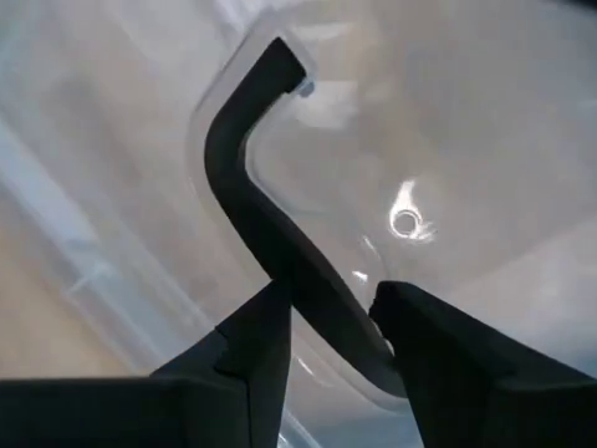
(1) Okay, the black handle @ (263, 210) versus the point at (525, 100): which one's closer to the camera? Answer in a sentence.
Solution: Between the point at (525, 100) and the black handle @ (263, 210), the nearer to the camera turns out to be the black handle @ (263, 210).
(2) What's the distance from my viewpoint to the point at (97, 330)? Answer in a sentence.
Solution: In this image, the depth of the point at (97, 330) is roughly 35.4 cm.
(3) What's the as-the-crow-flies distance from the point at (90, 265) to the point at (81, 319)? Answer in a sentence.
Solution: The real-world distance between the point at (90, 265) and the point at (81, 319) is approximately 5.9 cm.
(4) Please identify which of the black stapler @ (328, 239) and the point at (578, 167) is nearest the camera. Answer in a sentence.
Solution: There isn't a black stapler in this view.
